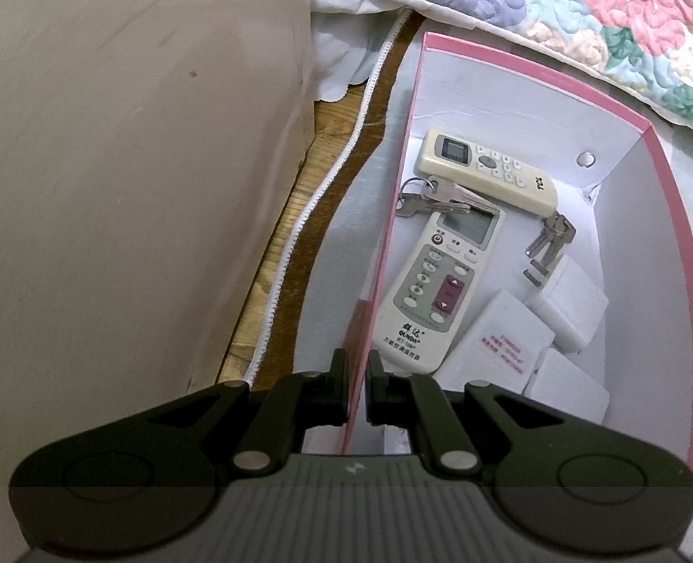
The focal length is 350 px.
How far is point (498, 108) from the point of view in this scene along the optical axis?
261 millimetres

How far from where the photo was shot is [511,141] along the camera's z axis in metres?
0.286

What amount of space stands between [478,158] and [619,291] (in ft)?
0.560

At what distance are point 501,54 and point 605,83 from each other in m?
0.184

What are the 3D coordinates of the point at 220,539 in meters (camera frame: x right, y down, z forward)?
(-0.019, 0.039, 0.042)

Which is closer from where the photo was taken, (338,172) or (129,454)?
(129,454)

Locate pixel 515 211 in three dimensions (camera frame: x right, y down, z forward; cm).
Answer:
(14.7, -6.2, 28.6)

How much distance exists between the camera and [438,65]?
9.60 inches

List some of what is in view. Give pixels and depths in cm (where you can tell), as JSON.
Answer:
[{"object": "beige panel", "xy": [112, 173]}, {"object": "white remote", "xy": [436, 287], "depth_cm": 24.4}, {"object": "pink box", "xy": [670, 249]}, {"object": "cream remote", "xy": [488, 176], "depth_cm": 28.1}]

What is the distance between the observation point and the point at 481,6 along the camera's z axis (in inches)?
8.52

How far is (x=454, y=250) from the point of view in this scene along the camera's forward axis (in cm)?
25.6

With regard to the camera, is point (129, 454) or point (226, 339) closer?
point (129, 454)

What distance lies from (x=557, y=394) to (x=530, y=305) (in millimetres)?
70

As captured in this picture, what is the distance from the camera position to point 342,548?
1.61 inches

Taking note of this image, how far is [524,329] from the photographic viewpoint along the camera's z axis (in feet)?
0.769

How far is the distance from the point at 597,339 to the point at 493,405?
244 mm

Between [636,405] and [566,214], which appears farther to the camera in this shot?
[566,214]

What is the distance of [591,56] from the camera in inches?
9.10
